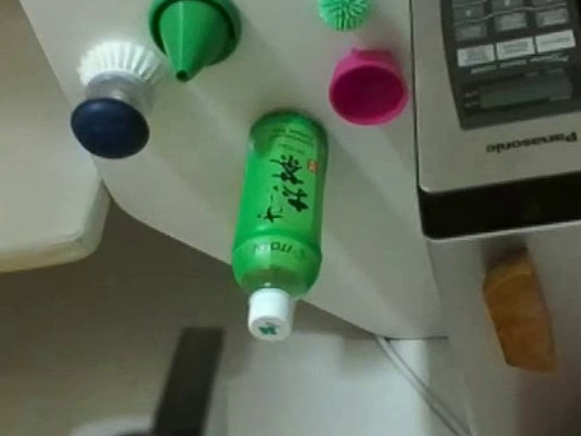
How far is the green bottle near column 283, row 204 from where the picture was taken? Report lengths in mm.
696 mm

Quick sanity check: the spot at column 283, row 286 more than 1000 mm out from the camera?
No

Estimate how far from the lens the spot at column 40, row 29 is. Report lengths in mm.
742 mm

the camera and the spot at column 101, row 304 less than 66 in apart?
Yes

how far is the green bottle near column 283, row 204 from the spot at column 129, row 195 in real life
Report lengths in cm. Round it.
22 cm

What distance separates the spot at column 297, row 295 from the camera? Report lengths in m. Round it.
0.68 m

